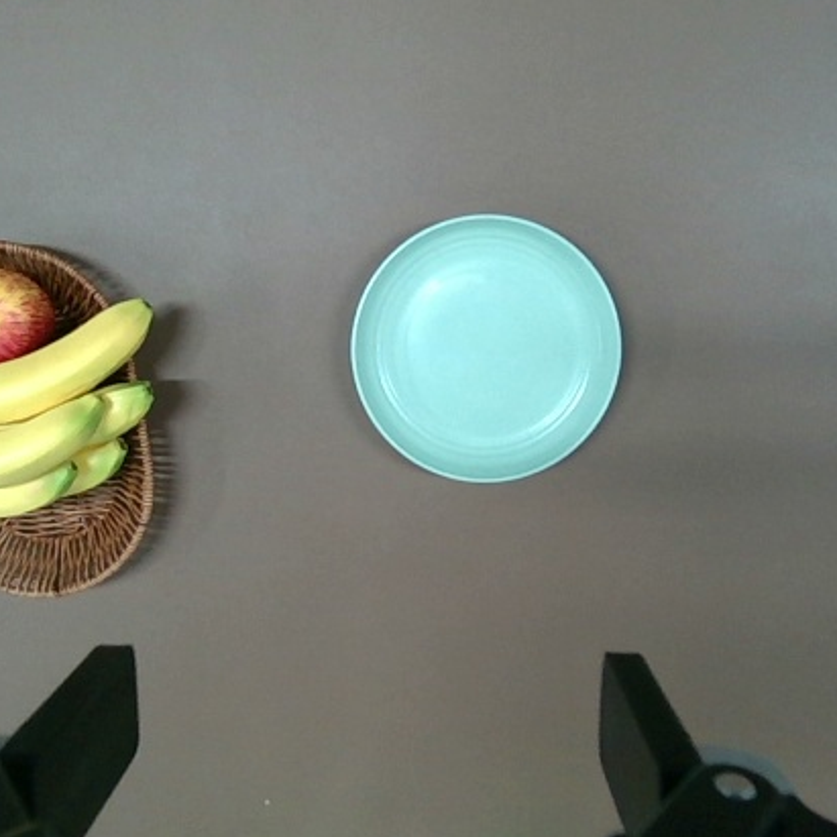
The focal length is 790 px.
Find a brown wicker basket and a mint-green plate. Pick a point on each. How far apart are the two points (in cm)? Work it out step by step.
Brown wicker basket: pixel (62, 548), depth: about 64.0 cm
Mint-green plate: pixel (487, 335), depth: about 60.0 cm
Difference across the image: about 38.3 cm
Depth difference = 64.0 - 60.0 = 4.0 cm
Straight-line distance = sqrt(difference across the image^2 + depth difference^2) = sqrt(38.3^2 + 4.0^2) = 38.5 cm
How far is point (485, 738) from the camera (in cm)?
66.6
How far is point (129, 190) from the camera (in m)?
0.598
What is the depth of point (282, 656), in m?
0.662
